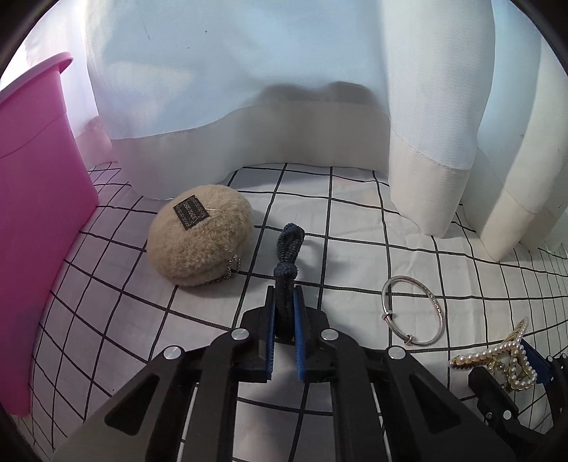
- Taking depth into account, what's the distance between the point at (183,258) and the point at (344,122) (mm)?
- 178mm
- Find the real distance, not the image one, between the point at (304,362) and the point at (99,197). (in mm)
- 292mm
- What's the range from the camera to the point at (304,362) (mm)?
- 69mm
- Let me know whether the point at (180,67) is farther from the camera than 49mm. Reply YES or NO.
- YES
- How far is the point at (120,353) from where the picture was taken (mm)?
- 100mm
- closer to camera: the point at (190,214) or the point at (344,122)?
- the point at (190,214)
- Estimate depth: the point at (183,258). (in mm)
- 109mm
